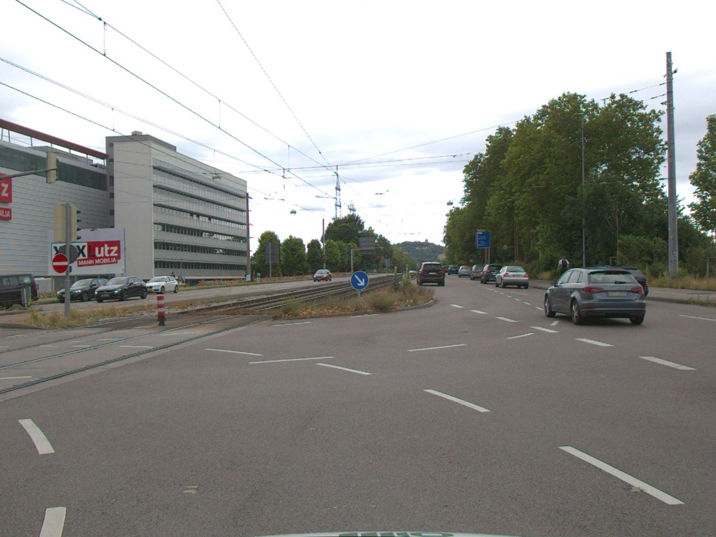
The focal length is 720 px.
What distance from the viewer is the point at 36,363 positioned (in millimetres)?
11983

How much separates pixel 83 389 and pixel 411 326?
10.2 meters

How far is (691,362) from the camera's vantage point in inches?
439

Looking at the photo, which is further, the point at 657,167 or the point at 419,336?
the point at 657,167

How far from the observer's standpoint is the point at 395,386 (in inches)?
360

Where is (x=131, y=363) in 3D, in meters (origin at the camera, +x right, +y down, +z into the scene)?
(-3.64, 1.45, 11.61)

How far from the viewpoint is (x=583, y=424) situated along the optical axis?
6.88 metres

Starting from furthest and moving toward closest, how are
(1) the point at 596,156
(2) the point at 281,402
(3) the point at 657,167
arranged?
(3) the point at 657,167 > (1) the point at 596,156 > (2) the point at 281,402

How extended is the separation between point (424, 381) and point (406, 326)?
27.7 ft

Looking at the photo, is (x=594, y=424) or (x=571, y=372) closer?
(x=594, y=424)

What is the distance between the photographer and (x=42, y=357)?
12793mm

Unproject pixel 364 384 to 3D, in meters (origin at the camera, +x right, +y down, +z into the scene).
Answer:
(0.09, 1.43, 9.33)

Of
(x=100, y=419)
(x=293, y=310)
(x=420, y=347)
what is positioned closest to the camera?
(x=100, y=419)

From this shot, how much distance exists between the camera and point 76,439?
259 inches

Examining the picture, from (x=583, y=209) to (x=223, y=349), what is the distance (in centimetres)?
4289

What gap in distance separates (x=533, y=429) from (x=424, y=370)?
400cm

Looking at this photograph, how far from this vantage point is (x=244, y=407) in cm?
802

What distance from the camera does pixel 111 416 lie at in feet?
24.4

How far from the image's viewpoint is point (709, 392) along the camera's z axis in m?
8.50

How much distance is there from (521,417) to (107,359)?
7843 mm

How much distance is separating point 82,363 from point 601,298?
11.9 m

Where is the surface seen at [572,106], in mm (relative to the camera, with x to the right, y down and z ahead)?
(16449, -11851, 55359)

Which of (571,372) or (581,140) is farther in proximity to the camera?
(581,140)
